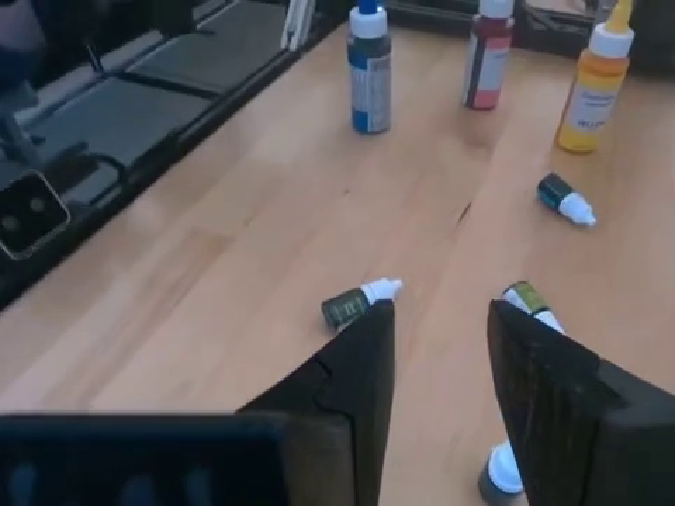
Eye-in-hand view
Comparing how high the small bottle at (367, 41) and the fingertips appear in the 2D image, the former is higher.
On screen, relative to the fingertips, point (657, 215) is higher.
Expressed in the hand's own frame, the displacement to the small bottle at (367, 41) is 3.6 centimetres left, 8.4 centimetres up and 27.1 centimetres forward.
